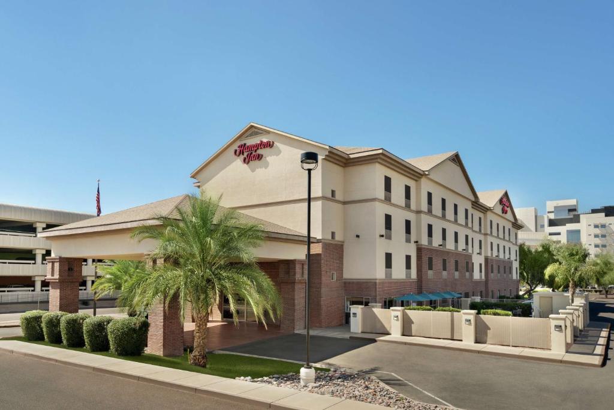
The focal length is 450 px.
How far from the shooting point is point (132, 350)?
17.8 m

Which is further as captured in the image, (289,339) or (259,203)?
(259,203)

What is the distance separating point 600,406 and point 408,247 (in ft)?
79.9

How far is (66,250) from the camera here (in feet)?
84.6

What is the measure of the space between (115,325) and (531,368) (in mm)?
16547

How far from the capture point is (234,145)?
35875 mm

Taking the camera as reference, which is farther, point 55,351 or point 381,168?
point 381,168

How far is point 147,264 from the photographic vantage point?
19906 millimetres

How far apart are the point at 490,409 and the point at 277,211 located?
2217 centimetres

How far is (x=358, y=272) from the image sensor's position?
3247 cm

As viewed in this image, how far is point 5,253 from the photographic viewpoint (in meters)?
52.4

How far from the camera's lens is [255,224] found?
19031 millimetres

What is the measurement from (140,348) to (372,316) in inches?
551

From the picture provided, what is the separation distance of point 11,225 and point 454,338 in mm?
52024

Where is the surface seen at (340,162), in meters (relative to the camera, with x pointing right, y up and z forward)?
(2.44, 3.07, 33.25)

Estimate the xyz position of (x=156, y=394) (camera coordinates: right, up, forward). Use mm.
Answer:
(-4294, -5396, 12938)

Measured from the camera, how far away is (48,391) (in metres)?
13.0

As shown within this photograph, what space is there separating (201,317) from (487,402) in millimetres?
10207

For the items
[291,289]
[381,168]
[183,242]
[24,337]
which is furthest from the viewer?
[381,168]

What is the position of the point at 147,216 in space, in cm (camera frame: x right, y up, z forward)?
(-760, -54, 2170)

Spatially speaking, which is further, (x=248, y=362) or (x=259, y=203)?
(x=259, y=203)

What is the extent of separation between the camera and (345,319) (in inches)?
1270

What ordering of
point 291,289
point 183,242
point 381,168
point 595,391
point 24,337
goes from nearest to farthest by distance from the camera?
point 595,391
point 183,242
point 24,337
point 291,289
point 381,168
